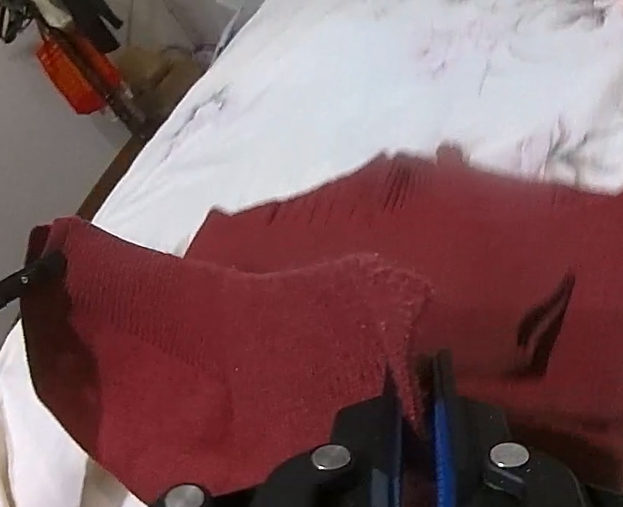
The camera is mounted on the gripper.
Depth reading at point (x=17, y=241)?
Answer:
79 inches
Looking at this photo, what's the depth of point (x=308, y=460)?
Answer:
3 inches
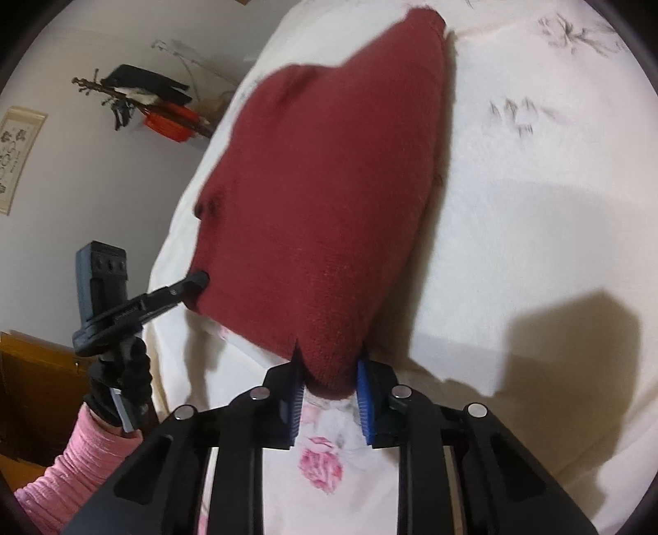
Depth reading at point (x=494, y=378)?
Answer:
3 inches
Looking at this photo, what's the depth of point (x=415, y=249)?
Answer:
5 inches
